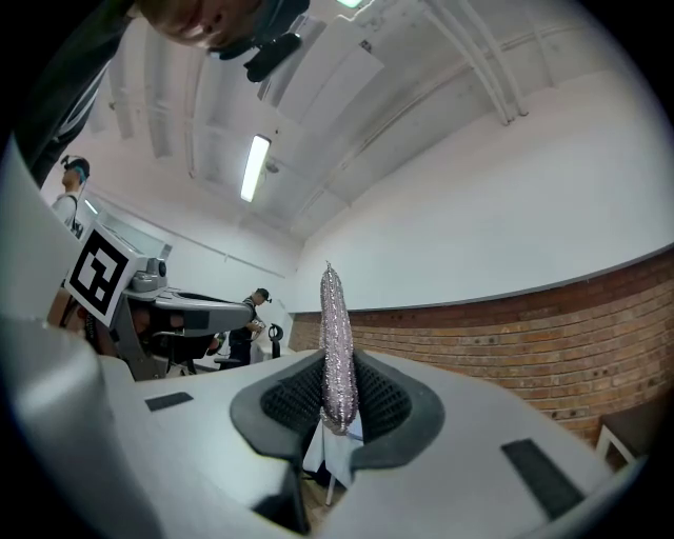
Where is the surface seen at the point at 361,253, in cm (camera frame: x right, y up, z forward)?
(23.4, 20.5, 175.3)

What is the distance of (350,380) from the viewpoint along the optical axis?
0.277 ft

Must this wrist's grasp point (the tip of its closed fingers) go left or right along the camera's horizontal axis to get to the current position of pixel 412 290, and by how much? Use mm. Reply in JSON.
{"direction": "right", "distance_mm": 523}

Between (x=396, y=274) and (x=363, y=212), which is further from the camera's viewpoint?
(x=363, y=212)

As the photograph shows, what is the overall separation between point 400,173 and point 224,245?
3.194 meters

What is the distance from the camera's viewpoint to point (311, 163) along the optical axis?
1.947 meters

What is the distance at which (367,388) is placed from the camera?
0.079 meters

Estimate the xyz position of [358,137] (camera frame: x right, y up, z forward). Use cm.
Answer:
(20.7, 156.3, 152.4)

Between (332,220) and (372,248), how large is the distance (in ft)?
4.783

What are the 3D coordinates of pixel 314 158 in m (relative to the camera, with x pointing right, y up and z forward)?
(-0.355, 1.525, 1.866)

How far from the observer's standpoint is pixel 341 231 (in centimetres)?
236.9

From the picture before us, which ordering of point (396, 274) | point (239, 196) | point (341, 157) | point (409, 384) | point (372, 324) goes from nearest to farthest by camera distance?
point (409, 384) < point (396, 274) < point (372, 324) < point (341, 157) < point (239, 196)

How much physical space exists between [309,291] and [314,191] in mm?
1635

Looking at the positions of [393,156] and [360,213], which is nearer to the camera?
[393,156]

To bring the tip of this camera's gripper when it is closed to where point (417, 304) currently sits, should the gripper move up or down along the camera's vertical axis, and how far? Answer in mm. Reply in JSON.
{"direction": "down", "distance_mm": 173}

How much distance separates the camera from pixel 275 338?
153.9 cm

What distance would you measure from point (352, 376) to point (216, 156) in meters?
3.393

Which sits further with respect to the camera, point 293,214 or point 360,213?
point 293,214

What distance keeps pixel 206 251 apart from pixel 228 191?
1.267 m

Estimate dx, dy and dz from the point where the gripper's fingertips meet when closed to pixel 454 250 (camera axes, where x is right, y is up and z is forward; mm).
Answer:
(752, 195, 805)

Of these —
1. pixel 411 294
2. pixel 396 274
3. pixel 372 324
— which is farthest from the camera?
pixel 372 324

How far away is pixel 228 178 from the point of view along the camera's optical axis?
2.327 metres

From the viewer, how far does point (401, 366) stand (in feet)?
0.248

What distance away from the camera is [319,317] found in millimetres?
2297

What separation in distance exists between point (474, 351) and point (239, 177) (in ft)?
12.145

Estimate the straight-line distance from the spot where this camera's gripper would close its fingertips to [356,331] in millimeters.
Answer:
1599

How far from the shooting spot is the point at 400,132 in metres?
1.330
